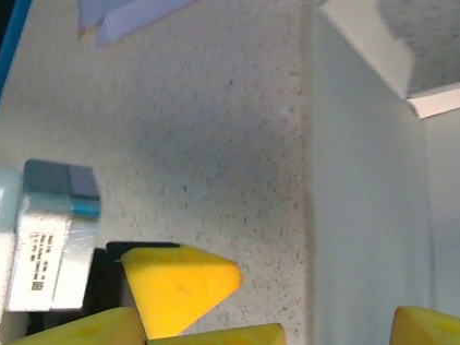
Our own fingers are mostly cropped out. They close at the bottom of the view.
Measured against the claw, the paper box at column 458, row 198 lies right.
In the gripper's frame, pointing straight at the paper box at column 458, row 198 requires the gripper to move down.
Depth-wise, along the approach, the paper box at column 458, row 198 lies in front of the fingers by 6.7 in.
